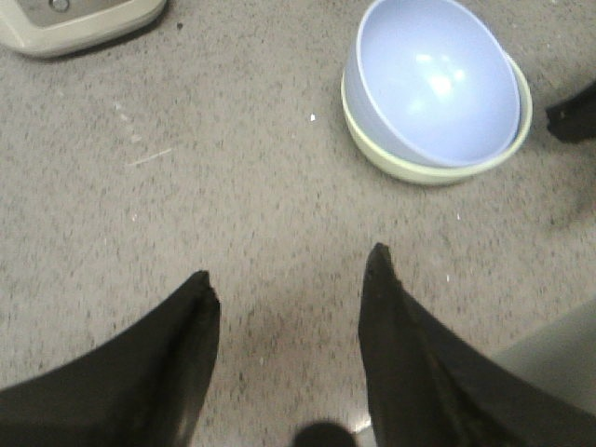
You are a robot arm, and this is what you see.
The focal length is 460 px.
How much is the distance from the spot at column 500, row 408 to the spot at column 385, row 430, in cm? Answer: 4.1 cm
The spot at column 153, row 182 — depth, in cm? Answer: 34.9 cm or so.
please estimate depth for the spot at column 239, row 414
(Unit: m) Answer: Depth: 0.284 m.
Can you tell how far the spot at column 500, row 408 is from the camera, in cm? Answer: Somewhere near 6.5 cm.
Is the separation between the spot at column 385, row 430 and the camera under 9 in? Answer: Yes
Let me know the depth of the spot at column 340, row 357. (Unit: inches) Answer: Around 11.8 in.
